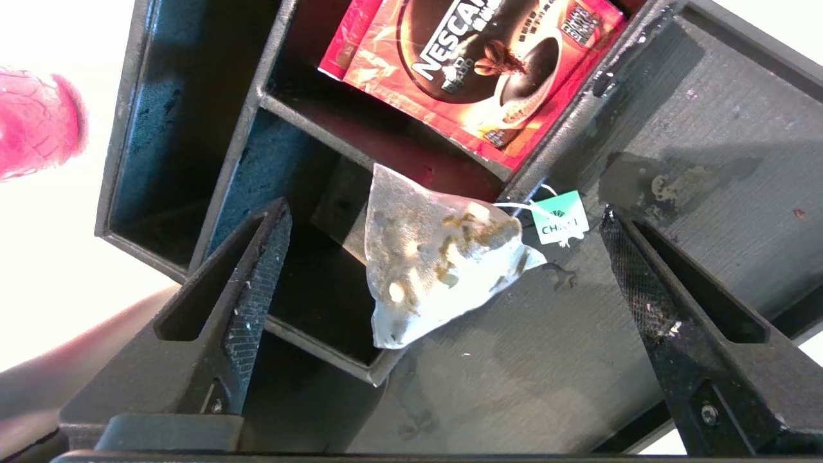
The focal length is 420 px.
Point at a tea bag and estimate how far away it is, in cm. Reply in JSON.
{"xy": [447, 251], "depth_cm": 10.1}
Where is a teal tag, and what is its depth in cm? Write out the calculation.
Position in the image: (561, 227)
Opposite edges: (536, 227), (584, 212)
Size in the image = √((584 − 536)² + (227 − 212)²) = 50 px
Real size ≈ 2.0 cm
Distance from the camera = focal length × real size ÷ size in the image = 420 × 2.0 ÷ 50 = 16.8 cm
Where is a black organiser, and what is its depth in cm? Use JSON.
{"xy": [235, 136], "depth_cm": 12.7}
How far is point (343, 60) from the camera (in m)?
0.135
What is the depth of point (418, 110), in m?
0.145
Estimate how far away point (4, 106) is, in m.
0.221
